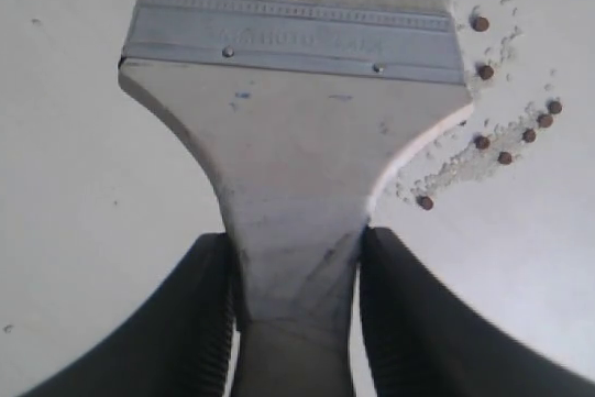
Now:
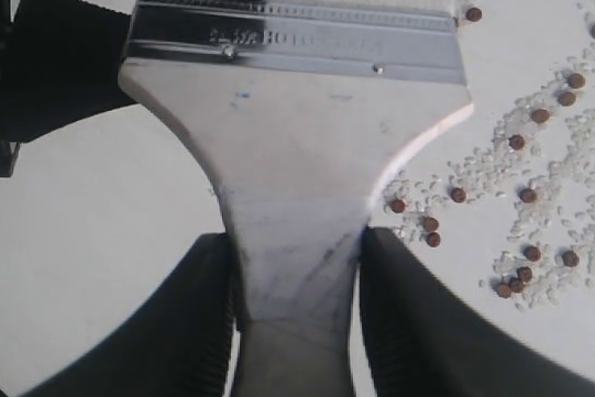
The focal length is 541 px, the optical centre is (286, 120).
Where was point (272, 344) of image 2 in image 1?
on the gripper
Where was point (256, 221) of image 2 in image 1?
moved
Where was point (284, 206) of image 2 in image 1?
moved
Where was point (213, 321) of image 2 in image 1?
on the gripper
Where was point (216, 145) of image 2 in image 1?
moved
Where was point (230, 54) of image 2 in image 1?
moved
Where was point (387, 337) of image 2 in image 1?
on the gripper
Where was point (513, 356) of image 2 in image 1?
on the gripper
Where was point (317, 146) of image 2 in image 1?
moved
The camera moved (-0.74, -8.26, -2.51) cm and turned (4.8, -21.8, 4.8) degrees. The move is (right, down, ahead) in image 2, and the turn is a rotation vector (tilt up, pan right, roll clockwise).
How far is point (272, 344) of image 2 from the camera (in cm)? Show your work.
Match in image 1: it moves with the camera, so can't triangulate
Estimated depth ≈ 7.5 cm
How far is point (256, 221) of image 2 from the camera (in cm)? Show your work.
Match in image 1: it moved, so can't triangulate
Estimated depth ≈ 10.5 cm
